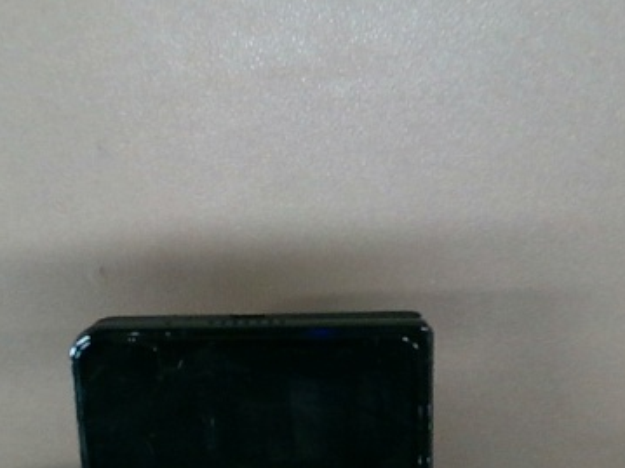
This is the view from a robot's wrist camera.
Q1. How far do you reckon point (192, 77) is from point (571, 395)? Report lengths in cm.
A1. 13.1 centimetres

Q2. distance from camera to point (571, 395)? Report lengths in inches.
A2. 7.2 inches

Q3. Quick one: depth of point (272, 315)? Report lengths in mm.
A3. 137 millimetres

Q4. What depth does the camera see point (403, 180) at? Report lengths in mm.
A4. 175 millimetres

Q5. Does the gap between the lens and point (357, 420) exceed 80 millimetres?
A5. yes

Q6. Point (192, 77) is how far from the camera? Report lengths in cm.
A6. 17.1 centimetres

